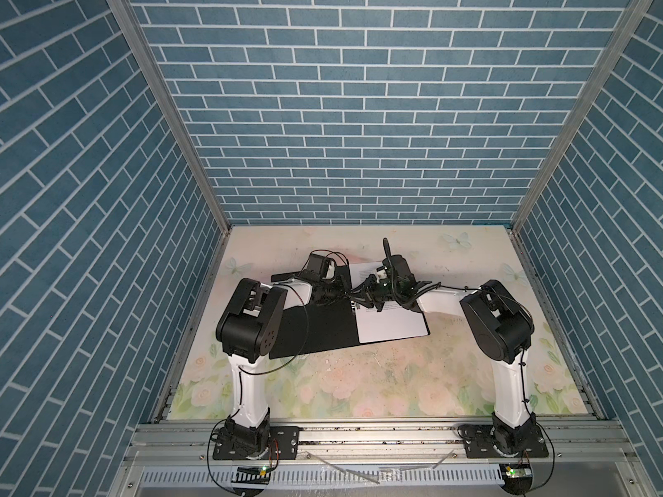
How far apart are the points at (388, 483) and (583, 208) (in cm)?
91.6
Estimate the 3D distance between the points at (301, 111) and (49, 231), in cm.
65.9
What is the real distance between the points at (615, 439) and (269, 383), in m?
0.912
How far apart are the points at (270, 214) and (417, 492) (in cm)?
102.0
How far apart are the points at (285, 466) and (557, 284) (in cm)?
98.6
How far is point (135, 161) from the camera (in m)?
0.780
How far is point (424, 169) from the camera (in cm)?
107.8
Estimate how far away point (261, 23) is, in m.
0.753
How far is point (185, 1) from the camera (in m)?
0.721
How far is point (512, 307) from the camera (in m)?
0.575
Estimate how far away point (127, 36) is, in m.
0.745
